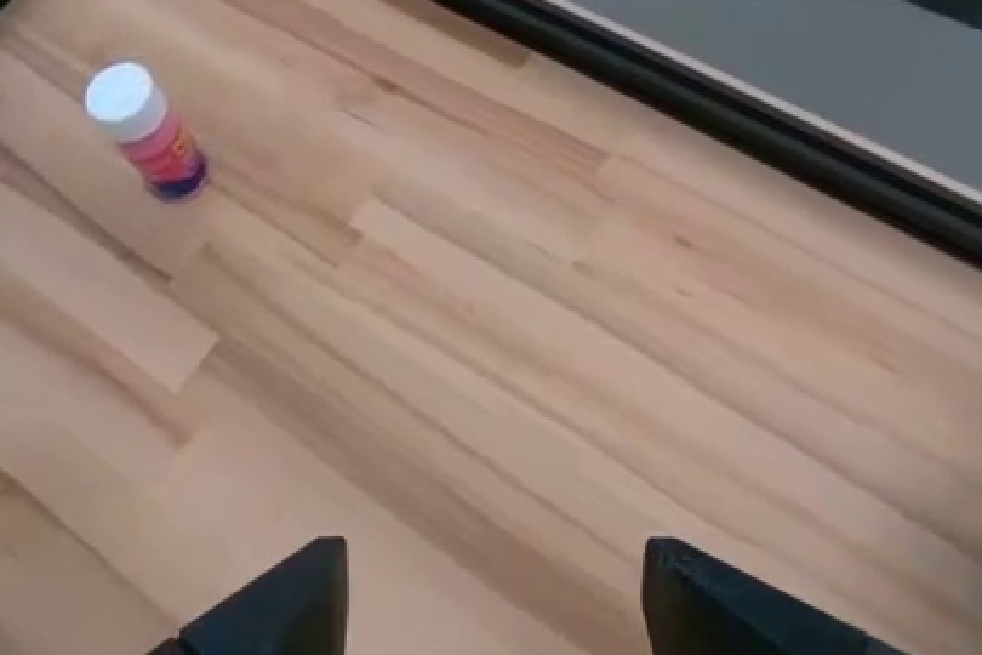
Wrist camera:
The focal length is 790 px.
Relative to the camera, the white cap sits at a depth of 43 cm.
Side to side, the width of the white cap is about 4 cm.
